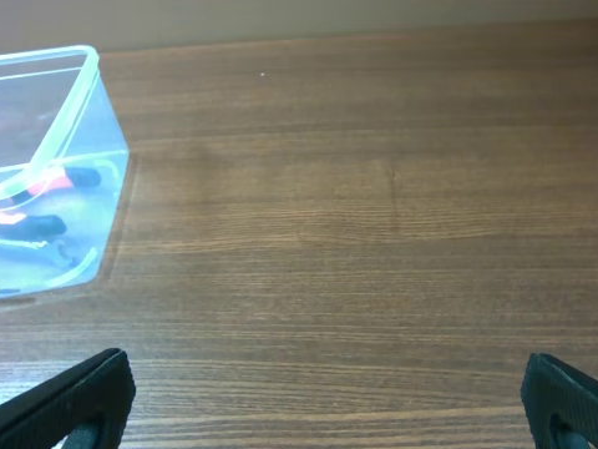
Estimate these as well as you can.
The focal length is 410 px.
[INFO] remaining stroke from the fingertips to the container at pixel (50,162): 6in
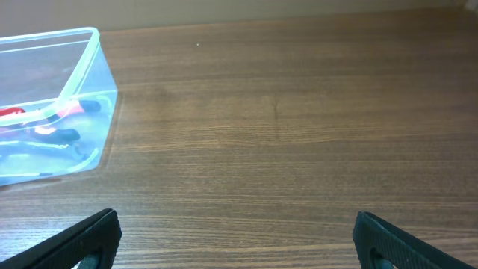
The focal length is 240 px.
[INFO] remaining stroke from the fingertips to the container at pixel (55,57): 11in
